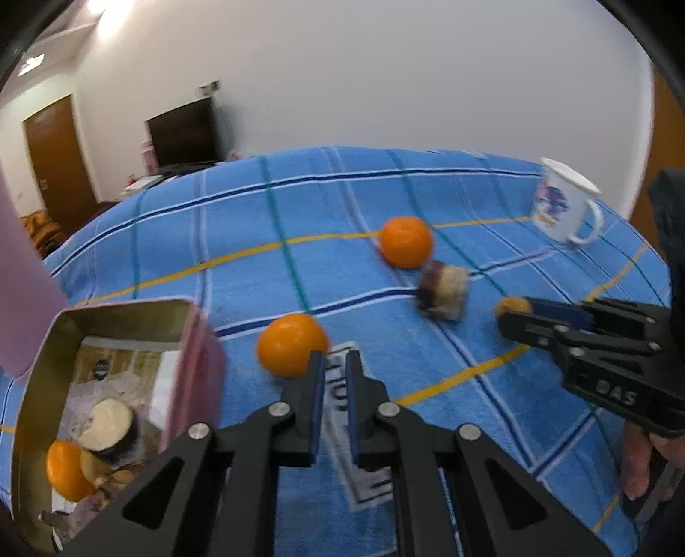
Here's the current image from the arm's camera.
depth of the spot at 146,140 1512 mm
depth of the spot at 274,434 69 mm
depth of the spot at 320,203 257 mm
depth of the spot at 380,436 69 mm
